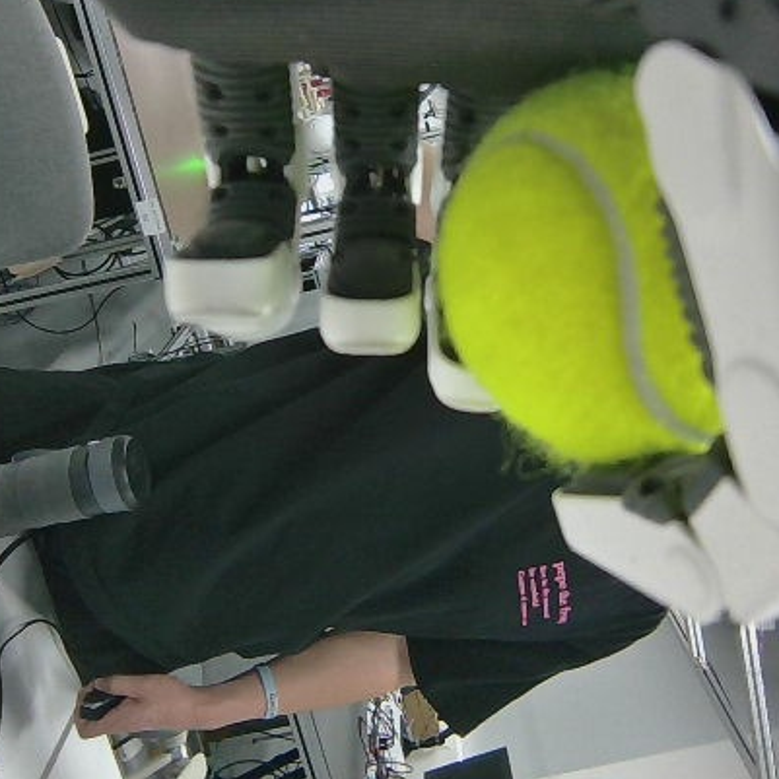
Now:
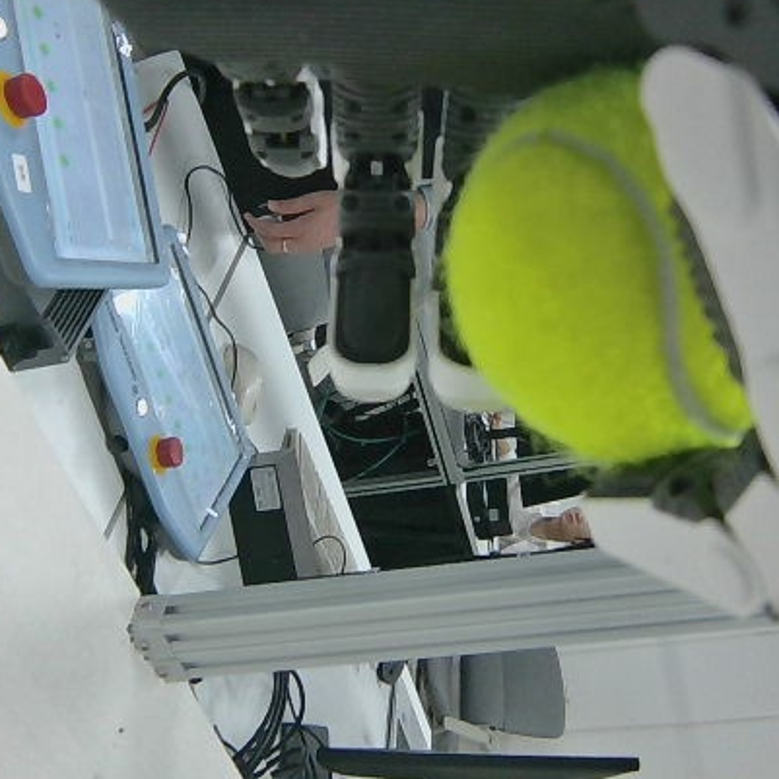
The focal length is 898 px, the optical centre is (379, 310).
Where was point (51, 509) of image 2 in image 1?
out of view
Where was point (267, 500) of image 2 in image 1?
out of view
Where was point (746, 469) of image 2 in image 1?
on the gripper
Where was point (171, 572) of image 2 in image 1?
out of view
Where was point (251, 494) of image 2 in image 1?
out of view
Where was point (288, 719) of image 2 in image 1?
out of view
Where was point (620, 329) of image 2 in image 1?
moved
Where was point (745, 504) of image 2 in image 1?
on the gripper
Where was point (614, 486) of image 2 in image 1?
on the gripper
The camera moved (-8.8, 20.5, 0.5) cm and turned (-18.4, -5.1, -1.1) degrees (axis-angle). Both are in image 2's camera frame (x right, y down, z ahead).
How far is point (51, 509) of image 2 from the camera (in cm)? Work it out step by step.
In image 1: out of view, so can't triangulate
Depth ≈ 58.3 cm
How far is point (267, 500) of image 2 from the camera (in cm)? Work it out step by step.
In image 1: out of view, so can't triangulate
Depth ≈ 105.3 cm
